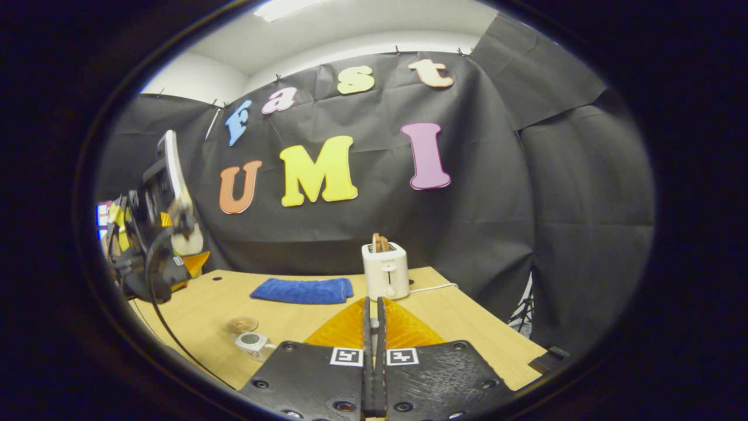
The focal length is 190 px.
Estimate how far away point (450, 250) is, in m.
0.703
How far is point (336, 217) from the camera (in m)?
0.749
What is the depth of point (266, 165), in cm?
80.2
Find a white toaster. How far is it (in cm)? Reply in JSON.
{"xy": [384, 270], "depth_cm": 48.9}
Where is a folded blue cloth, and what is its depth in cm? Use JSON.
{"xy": [301, 290], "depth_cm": 56.3}
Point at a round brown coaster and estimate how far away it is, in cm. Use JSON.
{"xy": [242, 323], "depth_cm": 31.7}
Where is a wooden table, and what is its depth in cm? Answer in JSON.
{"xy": [467, 327], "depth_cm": 29.2}
